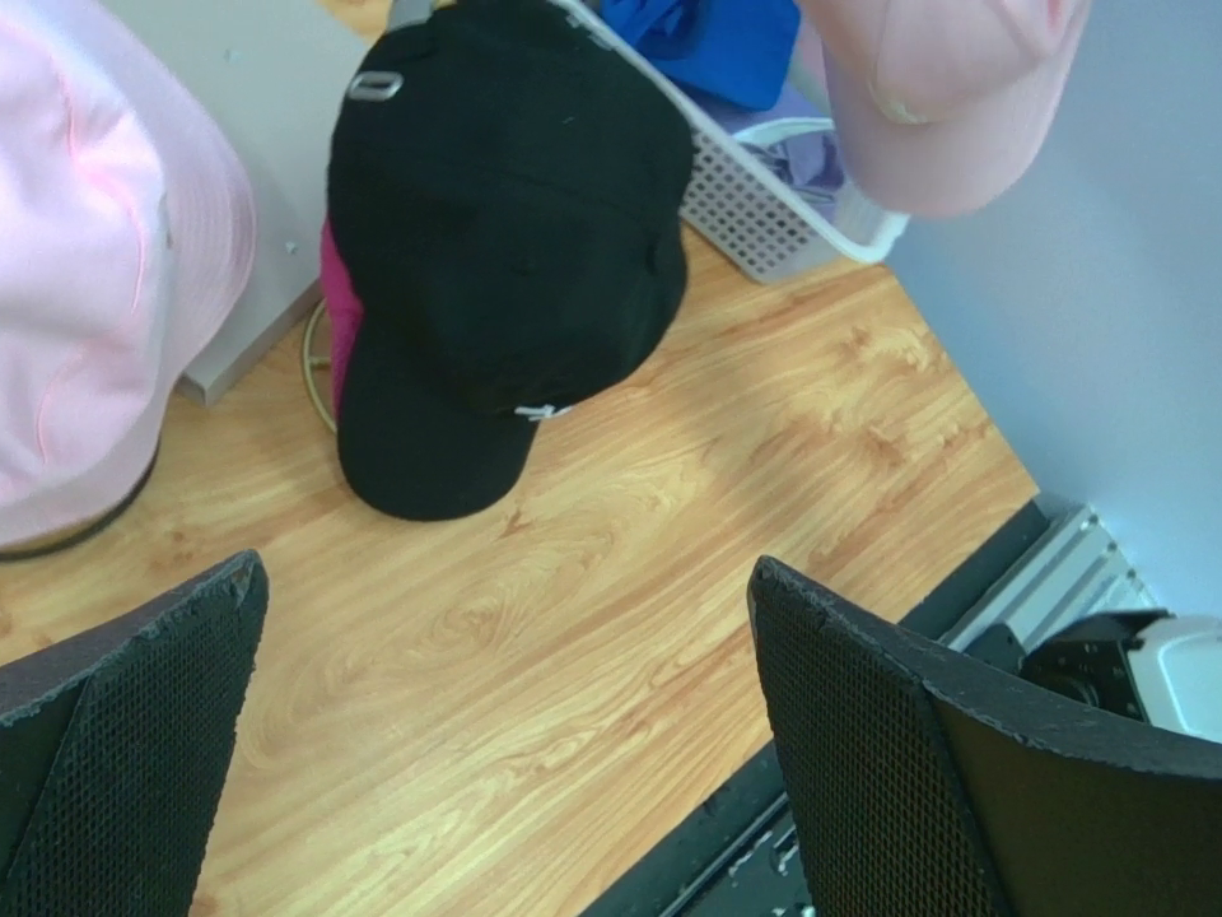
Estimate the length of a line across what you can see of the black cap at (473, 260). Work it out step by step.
Real size: about 14.7 cm
Edge pixels: (343, 260), (684, 260)
Size in pixels = 684 - 343 = 341 px
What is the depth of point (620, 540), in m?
0.547
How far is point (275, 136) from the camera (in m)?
0.537
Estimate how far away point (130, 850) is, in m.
0.096
